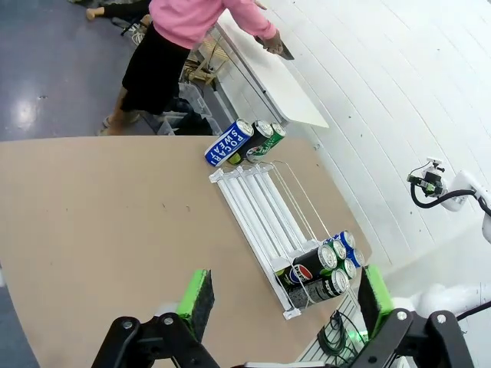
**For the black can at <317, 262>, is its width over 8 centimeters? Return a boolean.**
false

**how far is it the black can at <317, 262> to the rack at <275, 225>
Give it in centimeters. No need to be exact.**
20 centimeters

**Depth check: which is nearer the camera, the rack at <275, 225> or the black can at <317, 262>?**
the black can

